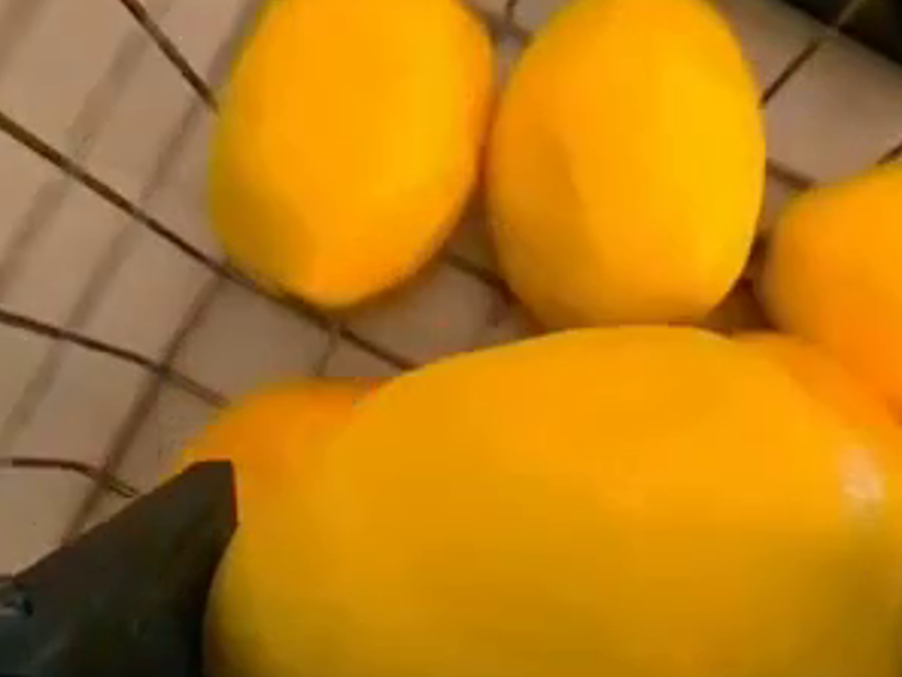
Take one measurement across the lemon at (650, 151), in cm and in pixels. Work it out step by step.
Real size ≈ 5.2 cm
Edge pixels: (487, 151), (766, 151)
Apparent size = 766 - 487 = 279 px
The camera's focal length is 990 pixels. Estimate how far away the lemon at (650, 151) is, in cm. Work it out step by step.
Distance = focal length × real size / apparent size = 990 × 5.2 / 279 = 18.5 cm
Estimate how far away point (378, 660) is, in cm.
7.5
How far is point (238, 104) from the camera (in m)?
0.173
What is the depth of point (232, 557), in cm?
8.4
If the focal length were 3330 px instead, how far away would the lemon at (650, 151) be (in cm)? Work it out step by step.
Distance = focal length × real size / apparent size = 3330 × 5.2 / 279 = 62.1 cm
